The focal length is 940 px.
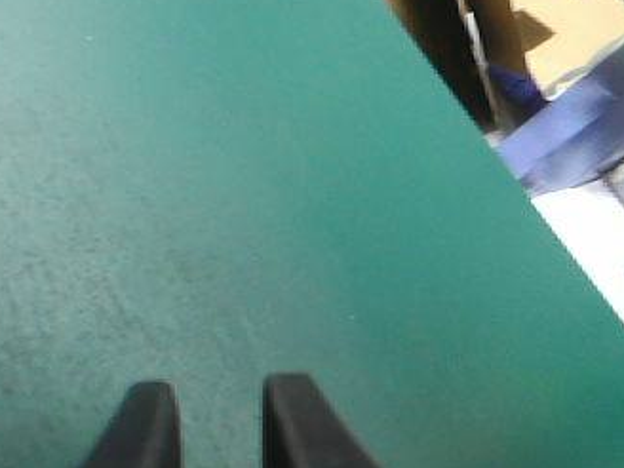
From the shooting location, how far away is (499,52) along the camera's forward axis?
145.9 cm

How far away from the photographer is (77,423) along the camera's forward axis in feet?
1.23

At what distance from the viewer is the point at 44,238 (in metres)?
0.42

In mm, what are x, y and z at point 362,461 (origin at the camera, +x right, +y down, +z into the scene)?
(5, 22, 95)

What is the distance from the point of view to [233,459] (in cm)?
42.6

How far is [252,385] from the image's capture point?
46.6cm

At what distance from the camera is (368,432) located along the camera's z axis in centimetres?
50.7

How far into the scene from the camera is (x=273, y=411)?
106mm

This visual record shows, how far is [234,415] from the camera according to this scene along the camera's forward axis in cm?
44.4

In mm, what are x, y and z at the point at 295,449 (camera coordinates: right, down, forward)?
(-2, 22, 97)

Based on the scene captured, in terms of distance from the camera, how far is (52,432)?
1.195 feet
